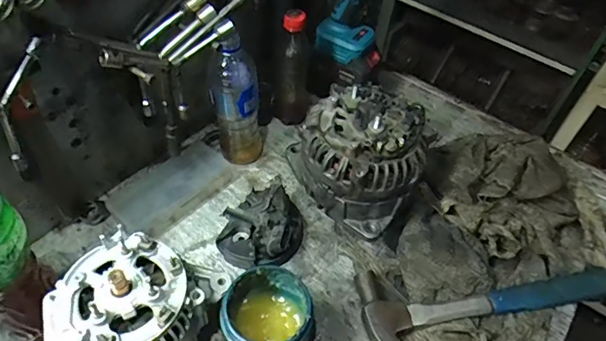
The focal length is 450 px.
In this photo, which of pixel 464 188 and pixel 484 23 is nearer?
pixel 464 188

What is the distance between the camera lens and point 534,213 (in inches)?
24.46

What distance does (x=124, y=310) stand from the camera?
38.9cm

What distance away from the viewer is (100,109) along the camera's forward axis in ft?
1.795

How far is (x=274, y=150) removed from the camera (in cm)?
72.6

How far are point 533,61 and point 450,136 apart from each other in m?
0.869

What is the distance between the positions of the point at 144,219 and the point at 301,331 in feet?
0.930

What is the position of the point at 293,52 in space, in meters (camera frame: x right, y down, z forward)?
(-0.015, -0.171, 0.656)

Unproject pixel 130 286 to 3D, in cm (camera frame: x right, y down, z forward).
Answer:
(-15.4, 10.3, 40.2)

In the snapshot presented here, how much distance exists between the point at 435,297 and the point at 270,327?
8.17 inches

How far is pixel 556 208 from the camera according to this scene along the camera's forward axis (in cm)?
63.4

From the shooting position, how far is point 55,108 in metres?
0.493

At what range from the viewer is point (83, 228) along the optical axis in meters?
0.597

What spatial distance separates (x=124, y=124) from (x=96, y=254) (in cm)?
23.3

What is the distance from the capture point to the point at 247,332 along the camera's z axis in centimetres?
49.6

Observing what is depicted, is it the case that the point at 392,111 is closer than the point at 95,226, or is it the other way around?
the point at 392,111

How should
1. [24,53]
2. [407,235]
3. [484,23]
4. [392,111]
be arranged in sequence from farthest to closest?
[484,23] > [407,235] > [392,111] > [24,53]

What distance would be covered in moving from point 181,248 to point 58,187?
16.8 cm

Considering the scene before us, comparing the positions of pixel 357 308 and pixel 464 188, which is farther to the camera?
pixel 464 188

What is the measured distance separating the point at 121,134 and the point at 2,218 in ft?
0.865

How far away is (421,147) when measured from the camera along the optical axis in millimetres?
534

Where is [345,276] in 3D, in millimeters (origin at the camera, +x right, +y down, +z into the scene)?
(55, 138, 584)

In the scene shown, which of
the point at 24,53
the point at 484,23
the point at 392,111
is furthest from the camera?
the point at 484,23
